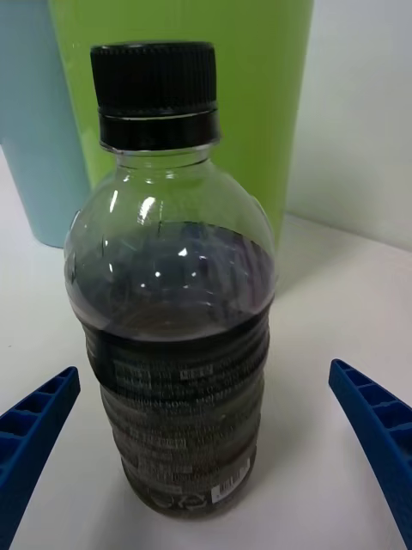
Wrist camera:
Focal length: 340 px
- proximity winner the spot at (x=354, y=47) vs the bottle located at (x=176, y=301): bottle located at (x=176, y=301)
- the spot at (x=193, y=442) z distance from camera (mm): 117
- camera-to-spot at (x=336, y=449) distance (mm): 184
- the spot at (x=193, y=442) to the bottle located at (x=176, y=301) straight line (mm): 59
- the spot at (x=337, y=531) camera range (mm): 152
- camera-to-spot at (x=348, y=137) distance (mm): 350
- the spot at (x=350, y=156) depth (mm): 357
